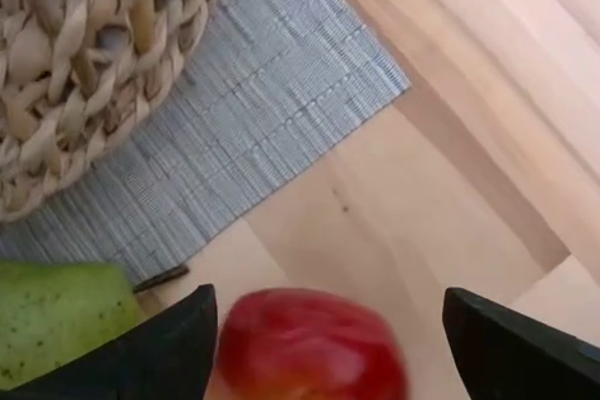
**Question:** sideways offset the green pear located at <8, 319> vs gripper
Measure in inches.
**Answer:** 3.6 to the left

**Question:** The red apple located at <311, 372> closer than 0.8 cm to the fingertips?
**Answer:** no

